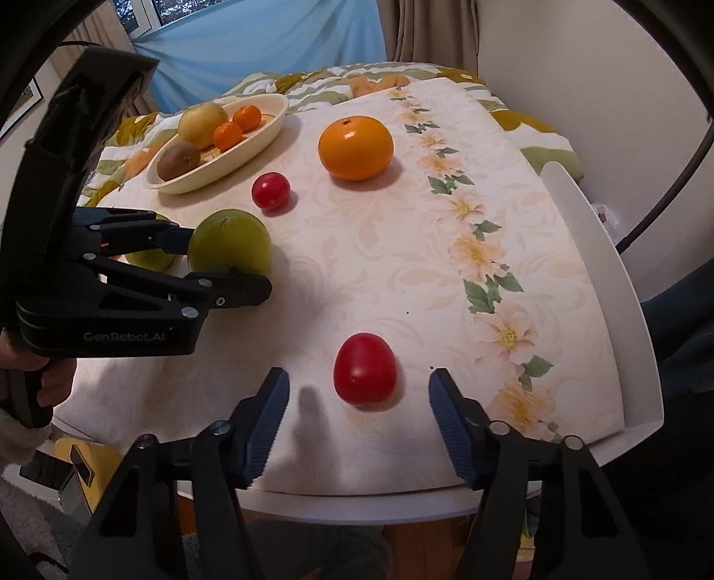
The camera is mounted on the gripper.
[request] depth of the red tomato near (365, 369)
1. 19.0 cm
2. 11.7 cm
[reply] 2. 11.7 cm
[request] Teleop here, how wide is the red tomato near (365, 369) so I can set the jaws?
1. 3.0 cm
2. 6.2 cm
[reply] 1. 3.0 cm
